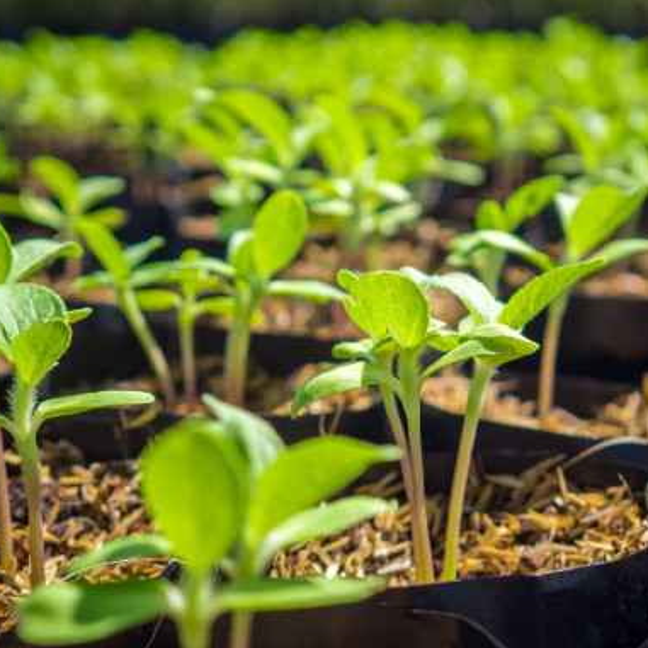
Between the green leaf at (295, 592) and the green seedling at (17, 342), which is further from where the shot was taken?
the green seedling
